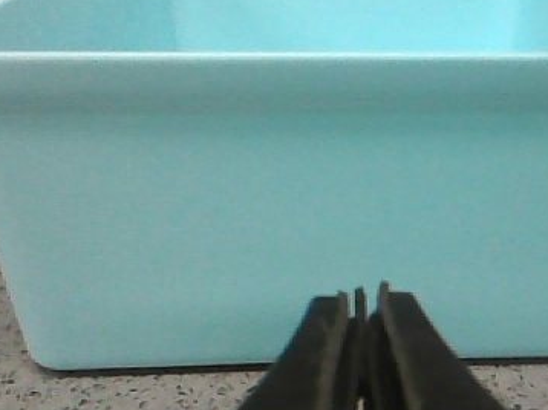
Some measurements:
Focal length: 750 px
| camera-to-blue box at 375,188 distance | 20 centimeters |
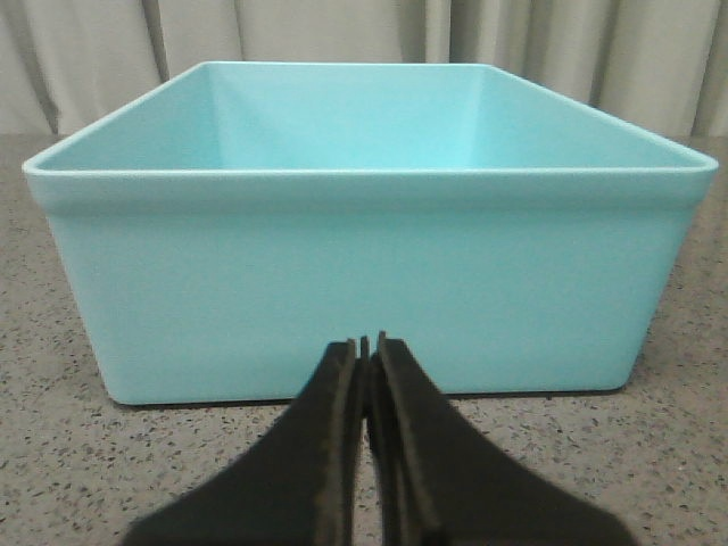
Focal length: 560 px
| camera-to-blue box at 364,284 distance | 20 centimeters |
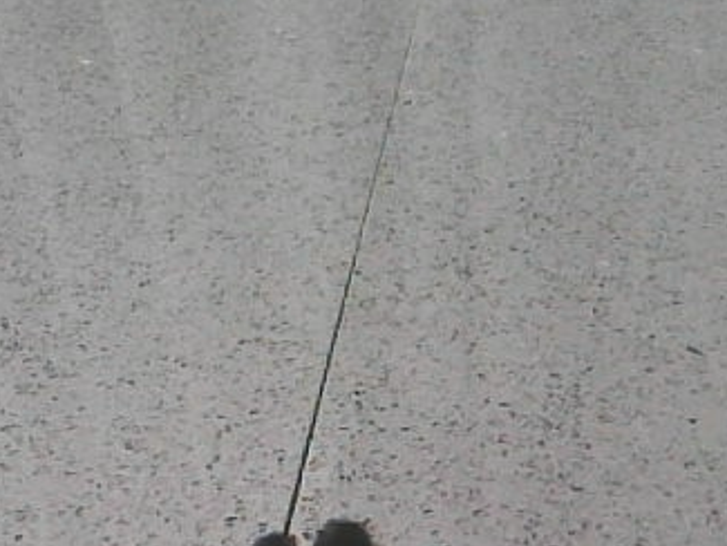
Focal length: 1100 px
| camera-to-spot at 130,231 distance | 44 centimeters |
